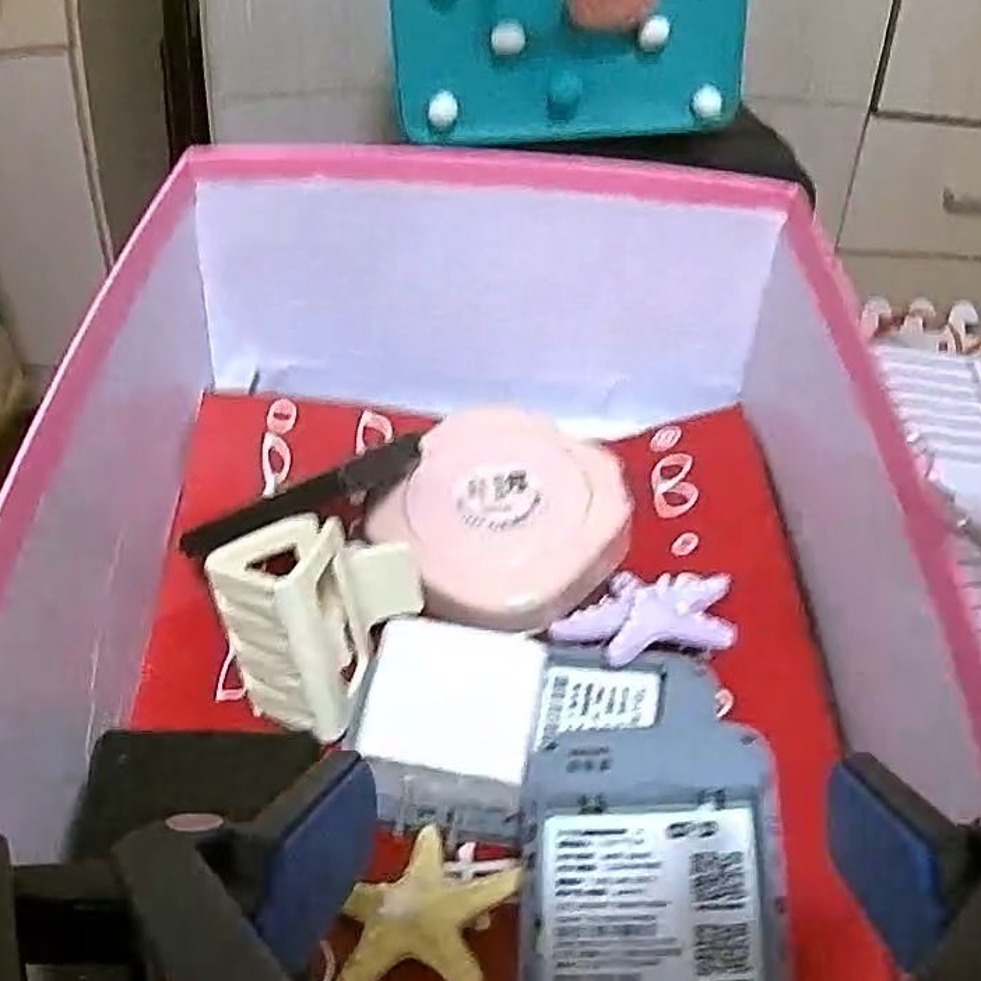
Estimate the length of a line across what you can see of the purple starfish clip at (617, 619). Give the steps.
Actual span: about 4.6 cm
Edges: (554, 625), (713, 611)
Span in pixels = sqrt((713 - 554)^2 + (625 - 611)^2) = 160 px
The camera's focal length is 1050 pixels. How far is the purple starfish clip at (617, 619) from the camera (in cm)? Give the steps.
Depth = focal length * actual span / span in pixels = 1050 * 4.6 / 160 = 30.2 cm
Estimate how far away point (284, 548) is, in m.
0.271
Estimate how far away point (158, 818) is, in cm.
23.4
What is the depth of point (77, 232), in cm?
111.2
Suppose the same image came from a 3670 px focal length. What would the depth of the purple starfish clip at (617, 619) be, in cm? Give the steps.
Depth = focal length * actual span / span in pixels = 3670 * 4.6 / 160 = 105.5 cm
